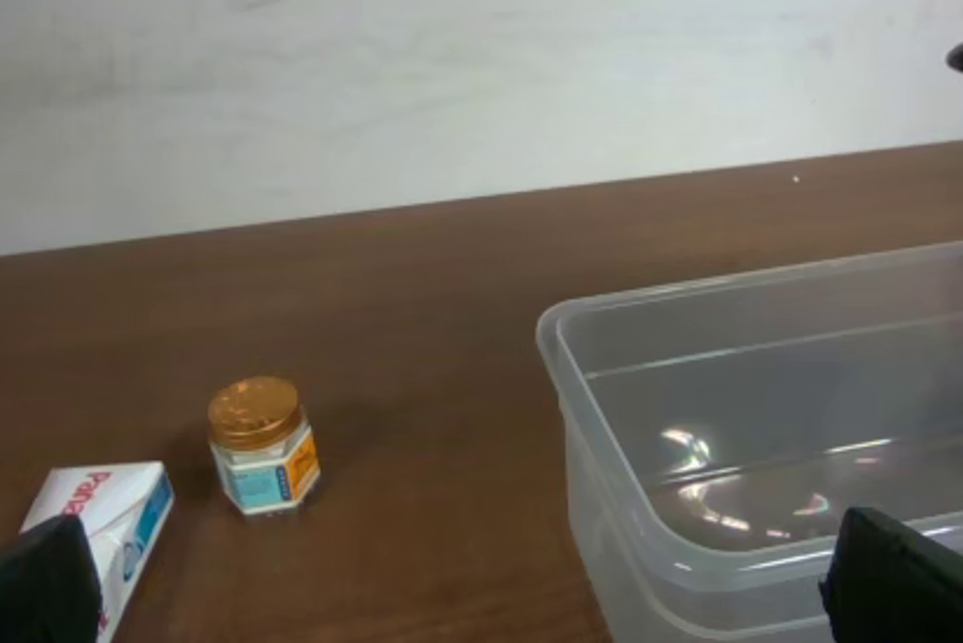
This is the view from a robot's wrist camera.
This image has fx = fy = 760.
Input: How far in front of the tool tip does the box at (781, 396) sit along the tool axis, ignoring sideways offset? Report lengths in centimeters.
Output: ~19.8cm
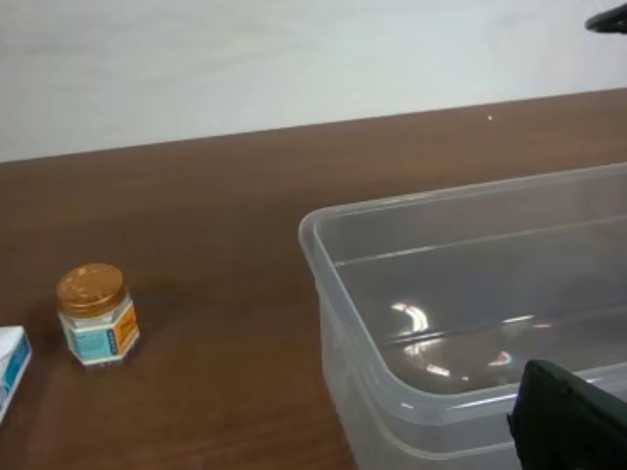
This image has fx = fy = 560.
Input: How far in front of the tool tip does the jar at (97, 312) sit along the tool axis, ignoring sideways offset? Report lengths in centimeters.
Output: ~18.5cm
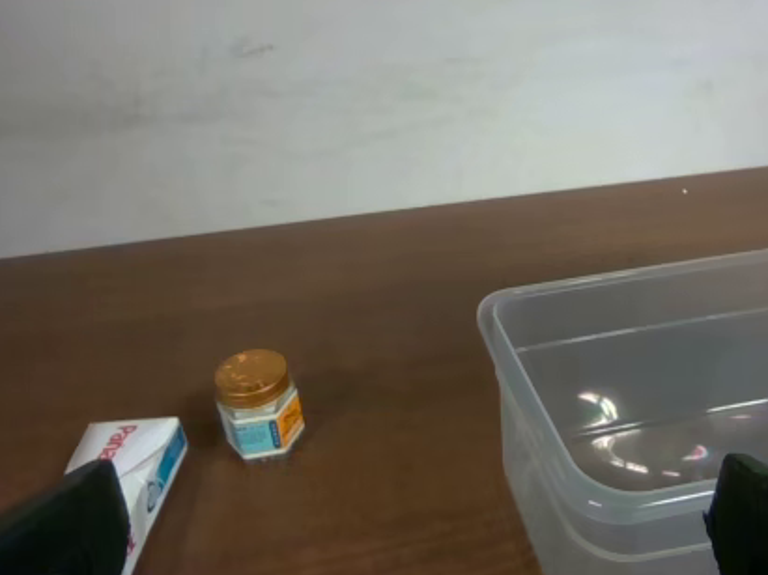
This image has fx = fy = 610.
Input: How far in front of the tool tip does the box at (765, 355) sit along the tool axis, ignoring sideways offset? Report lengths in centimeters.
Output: ~20.7cm
